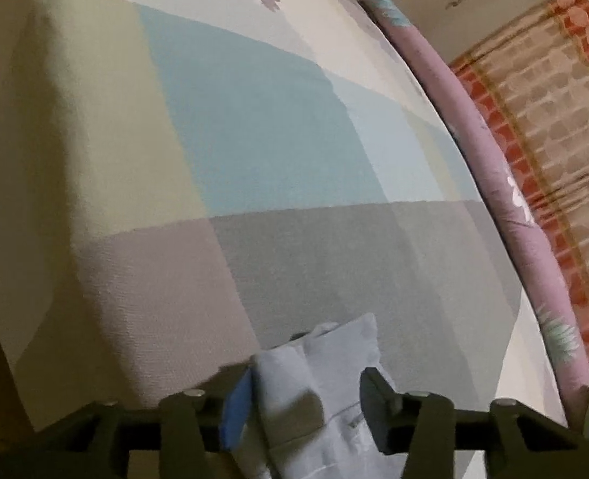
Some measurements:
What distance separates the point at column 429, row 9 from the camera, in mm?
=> 2085
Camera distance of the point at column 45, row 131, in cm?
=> 15.0
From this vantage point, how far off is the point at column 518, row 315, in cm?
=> 67.4
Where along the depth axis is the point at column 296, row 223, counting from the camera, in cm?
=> 23.9
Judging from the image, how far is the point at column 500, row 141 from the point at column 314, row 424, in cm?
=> 259.2
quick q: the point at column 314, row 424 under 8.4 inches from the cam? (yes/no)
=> yes
